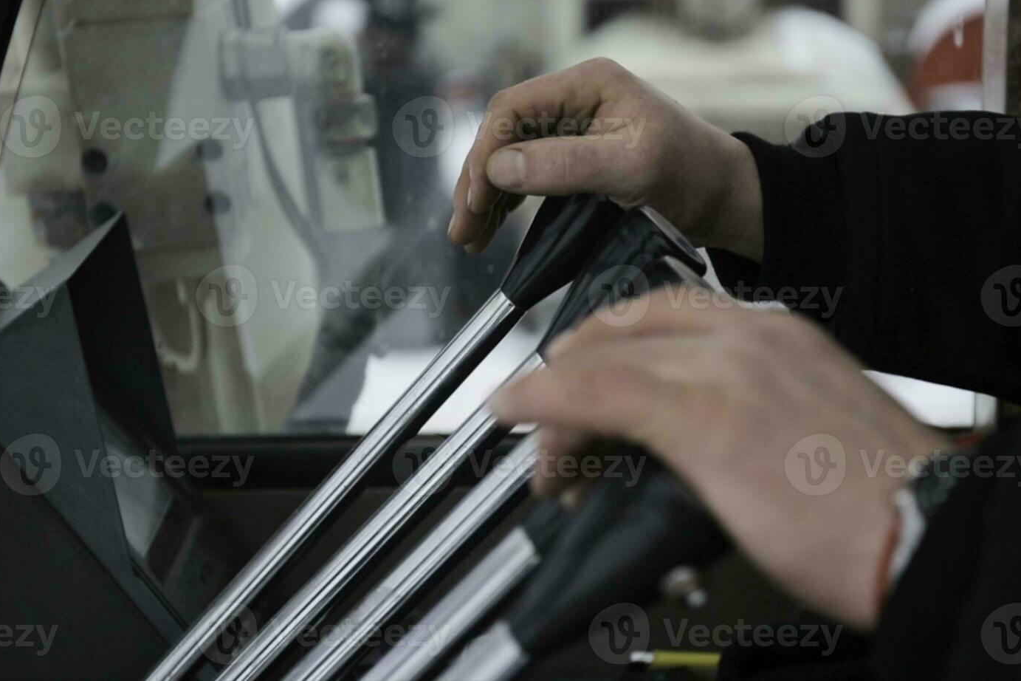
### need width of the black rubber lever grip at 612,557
About 4.7 centimetres

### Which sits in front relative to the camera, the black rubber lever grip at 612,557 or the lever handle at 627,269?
The black rubber lever grip

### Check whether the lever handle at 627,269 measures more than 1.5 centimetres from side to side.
Yes

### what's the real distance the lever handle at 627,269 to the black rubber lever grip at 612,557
About 19.4 centimetres

